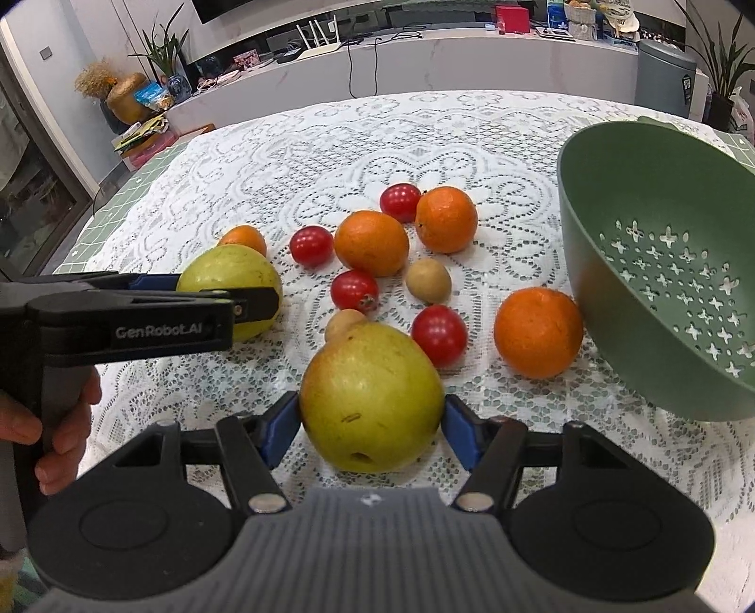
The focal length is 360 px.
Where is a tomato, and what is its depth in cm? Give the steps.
Pixel: (439, 335)
Edges: (422, 310), (460, 357)
Apparent span = √((460 − 422)² + (357 − 310)²) = 60 px
Actual span ≈ 3.1 cm
Distance = focal length × actual span ÷ apparent span = 360 × 3.1 ÷ 60 = 18.6 cm
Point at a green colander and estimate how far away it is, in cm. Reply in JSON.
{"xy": [661, 264], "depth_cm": 18.5}
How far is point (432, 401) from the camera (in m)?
0.123
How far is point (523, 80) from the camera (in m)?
1.105
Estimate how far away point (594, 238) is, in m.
0.200
